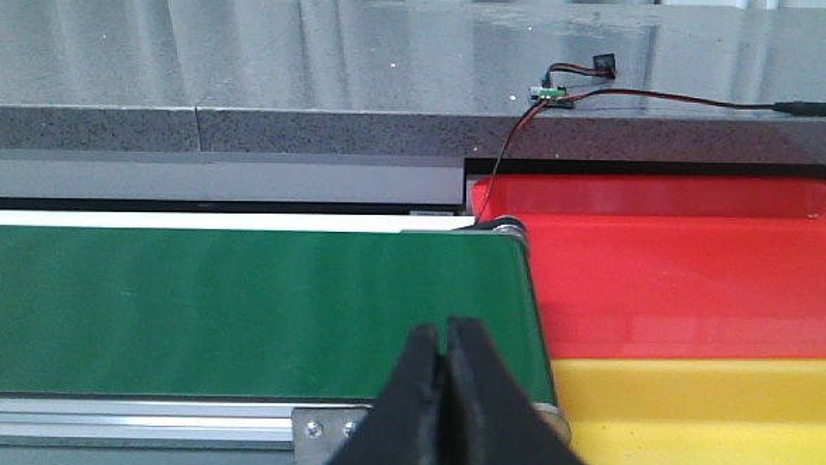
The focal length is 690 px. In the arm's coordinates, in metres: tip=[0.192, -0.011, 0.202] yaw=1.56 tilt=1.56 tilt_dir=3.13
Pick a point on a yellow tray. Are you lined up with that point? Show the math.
Yellow tray: pixel (739, 430)
Where the gripper would land if it went straight down: below the picture
Error right in the picture ≈ 0.152 m
Error up in the picture ≈ 0.199 m
Picture right, in the arm's axes = (cos(yaw), sin(yaw)) = (cos(1.56), sin(1.56)) = (0.011, 1.000)
Picture up, in the arm's axes = (-sin(yaw), cos(yaw)) = (-1.000, 0.011)
Move = error right × picture right + error up × picture up = 0.152 × (0.011, 1.000) + 0.199 × (-1.000, 0.011) = (-0.197, 0.154) m
Goal = tip + move = (0.192, -0.011) + (-0.197, 0.154) = (-0.005, 0.143) m
Distance to move = √((-0.197)² + 0.154²) = 0.250 m
Lined up (within 0.02 m)? 0.250 ≥ 0.02, so no
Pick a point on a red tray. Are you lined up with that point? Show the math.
Red tray: pixel (696, 276)
Where the gripper would land if it went straight down: below the picture
Error right in the picture ≈ 0.185 m
Error up in the picture ≈ 0.363 m
Picture right, in the arm's axes = (cos(yaw), sin(yaw)) = (cos(1.56), sin(1.56)) = (0.011, 1.000)
Picture up, in the arm's axes = (-sin(yaw), cos(yaw)) = (-1.000, 0.011)
Move = error right × picture right + error up × picture up = 0.185 × (0.011, 1.000) + 0.363 × (-1.000, 0.011) = (-0.361, 0.189) m
Goal = tip + move = (0.192, -0.011) + (-0.361, 0.189) = (-0.169, 0.178) m
Distance to move = √((-0.361)² + 0.189²) = 0.407 m
Lined up (within 0.02 m)? 0.407 ≥ 0.02, so no
